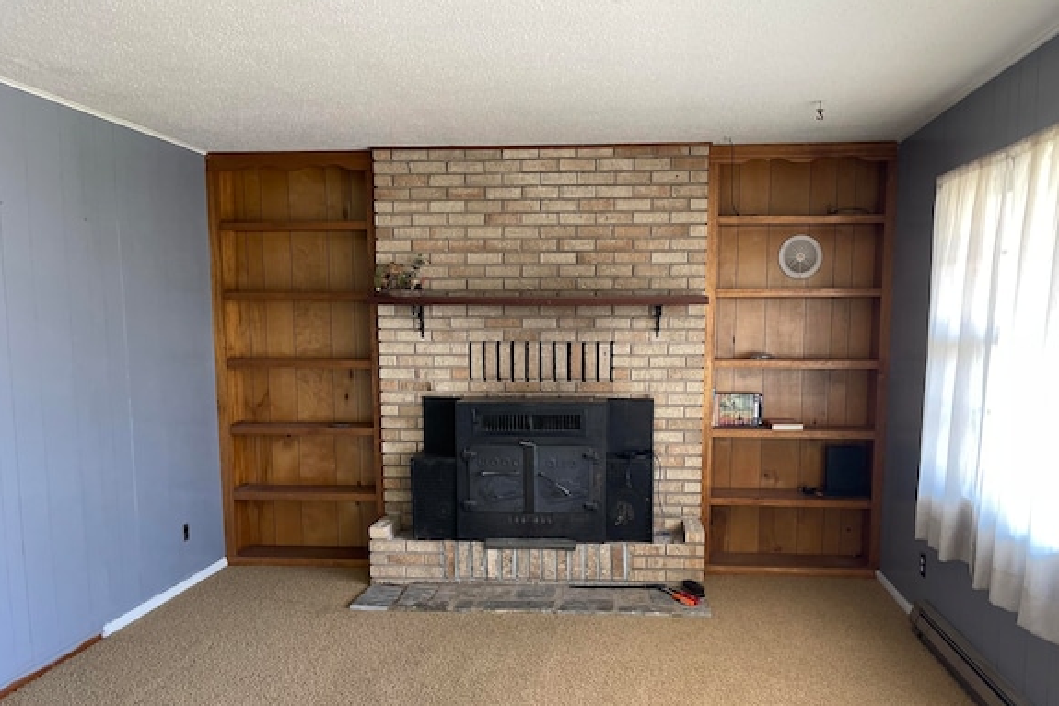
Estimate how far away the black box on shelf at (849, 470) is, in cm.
463.7
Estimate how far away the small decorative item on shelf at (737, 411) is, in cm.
468.4
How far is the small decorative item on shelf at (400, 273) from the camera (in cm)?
450.8
